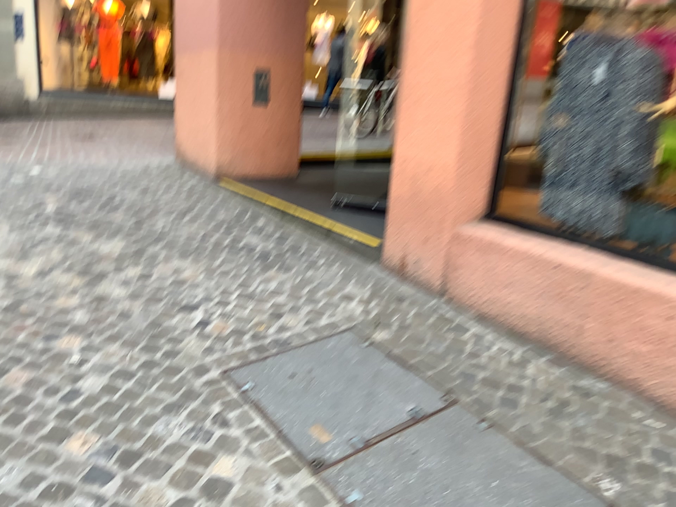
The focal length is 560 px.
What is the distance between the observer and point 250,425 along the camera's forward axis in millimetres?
2055

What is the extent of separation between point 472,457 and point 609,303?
0.97m

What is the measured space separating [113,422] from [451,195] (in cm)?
196

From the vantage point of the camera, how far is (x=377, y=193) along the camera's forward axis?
4.46 m

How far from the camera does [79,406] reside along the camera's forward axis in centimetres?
211

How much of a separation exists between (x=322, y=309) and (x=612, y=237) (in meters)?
1.66

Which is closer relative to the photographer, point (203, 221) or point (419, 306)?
point (419, 306)

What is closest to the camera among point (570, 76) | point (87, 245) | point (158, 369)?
point (158, 369)

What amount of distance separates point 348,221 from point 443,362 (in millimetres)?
1705

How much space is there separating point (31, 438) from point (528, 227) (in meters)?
2.55

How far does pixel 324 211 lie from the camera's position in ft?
13.9

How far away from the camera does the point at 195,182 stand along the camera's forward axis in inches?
197

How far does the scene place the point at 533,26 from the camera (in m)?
2.92

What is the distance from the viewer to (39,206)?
4195 millimetres

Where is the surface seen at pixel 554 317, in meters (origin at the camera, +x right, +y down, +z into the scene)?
(1.04, 0.29, 2.62)

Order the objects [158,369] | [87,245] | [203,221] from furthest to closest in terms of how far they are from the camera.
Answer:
1. [203,221]
2. [87,245]
3. [158,369]

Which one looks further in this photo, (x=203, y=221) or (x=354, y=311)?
(x=203, y=221)

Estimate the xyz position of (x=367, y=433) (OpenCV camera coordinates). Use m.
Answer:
(0.13, 0.65, 2.05)

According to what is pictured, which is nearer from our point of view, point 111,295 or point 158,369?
point 158,369

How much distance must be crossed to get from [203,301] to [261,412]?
980mm

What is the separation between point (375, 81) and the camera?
4.07m

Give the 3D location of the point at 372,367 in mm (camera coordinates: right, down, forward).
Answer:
(174, 494, 2445)

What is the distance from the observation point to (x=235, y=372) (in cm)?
236
